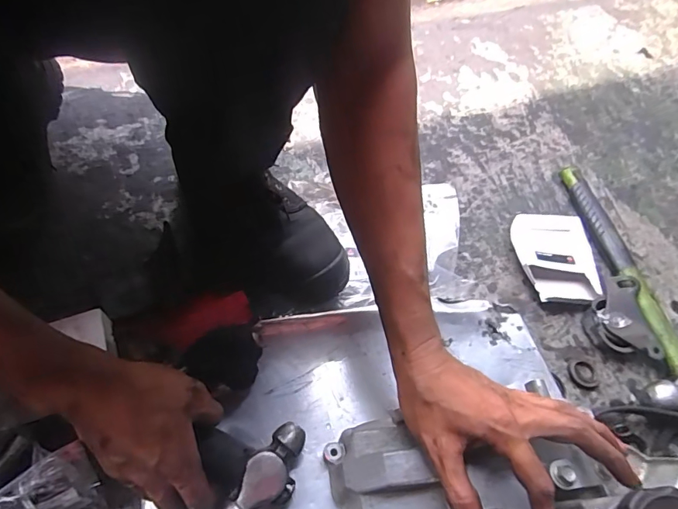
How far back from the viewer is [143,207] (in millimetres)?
586

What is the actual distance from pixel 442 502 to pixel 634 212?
0.54m

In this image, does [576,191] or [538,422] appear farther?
[576,191]

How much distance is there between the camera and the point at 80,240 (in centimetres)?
54.4

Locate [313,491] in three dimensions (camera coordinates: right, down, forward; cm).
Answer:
(-2.4, 21.2, 39.7)

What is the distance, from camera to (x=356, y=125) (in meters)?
0.38

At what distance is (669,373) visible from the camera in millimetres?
544

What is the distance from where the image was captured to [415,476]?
14.10 inches

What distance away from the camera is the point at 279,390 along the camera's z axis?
17.37 inches

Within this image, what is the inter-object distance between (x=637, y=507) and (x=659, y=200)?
0.56 m

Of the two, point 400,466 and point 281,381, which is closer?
point 400,466

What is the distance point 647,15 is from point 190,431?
1.20 metres

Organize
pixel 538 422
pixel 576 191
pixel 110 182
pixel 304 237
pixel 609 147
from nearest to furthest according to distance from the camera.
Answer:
pixel 538 422
pixel 304 237
pixel 110 182
pixel 576 191
pixel 609 147

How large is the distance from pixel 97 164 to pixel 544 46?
2.788ft

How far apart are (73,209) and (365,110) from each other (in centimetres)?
42.4

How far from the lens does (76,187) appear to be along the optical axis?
0.59m

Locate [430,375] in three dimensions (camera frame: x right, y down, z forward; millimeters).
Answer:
(72, 96, 358)

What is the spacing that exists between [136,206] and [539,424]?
526 millimetres

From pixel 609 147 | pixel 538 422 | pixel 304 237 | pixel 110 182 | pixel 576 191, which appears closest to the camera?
pixel 538 422

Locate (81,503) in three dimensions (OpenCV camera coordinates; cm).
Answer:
(-22.2, 21.4, 37.0)

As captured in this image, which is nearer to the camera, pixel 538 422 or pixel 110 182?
pixel 538 422

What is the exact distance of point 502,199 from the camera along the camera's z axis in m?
0.67

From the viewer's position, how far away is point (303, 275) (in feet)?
1.65
